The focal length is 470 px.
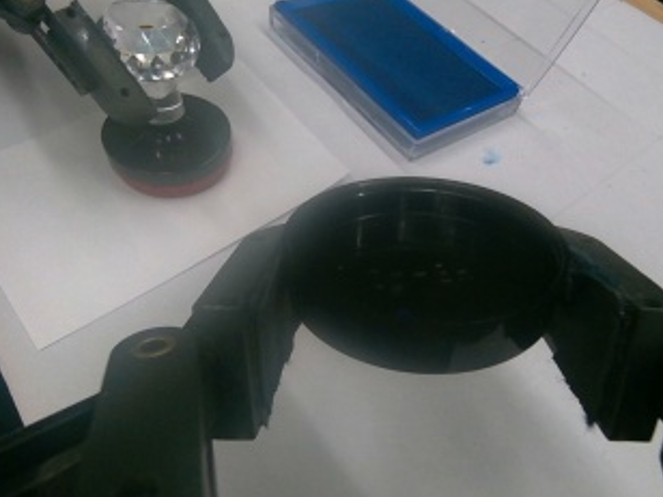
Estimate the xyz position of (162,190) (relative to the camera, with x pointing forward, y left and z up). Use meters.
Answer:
(0.204, 0.070, 0.024)

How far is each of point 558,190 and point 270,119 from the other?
156 mm

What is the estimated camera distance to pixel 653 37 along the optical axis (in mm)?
352

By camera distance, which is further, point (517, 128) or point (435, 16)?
point (435, 16)

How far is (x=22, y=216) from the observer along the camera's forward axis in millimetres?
198

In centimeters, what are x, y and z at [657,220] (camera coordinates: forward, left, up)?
(23.1, -17.3, 1.5)

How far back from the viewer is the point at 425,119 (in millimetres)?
236

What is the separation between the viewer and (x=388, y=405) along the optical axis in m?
0.164

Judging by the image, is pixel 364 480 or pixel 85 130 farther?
pixel 85 130

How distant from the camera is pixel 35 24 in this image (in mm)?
161

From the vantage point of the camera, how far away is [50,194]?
0.205 metres

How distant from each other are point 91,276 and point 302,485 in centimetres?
10.9

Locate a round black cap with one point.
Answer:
[422,272]

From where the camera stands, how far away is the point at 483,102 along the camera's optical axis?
0.250 m

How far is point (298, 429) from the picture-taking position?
0.516 feet

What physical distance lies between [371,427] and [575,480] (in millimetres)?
73

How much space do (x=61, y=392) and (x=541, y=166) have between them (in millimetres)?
238
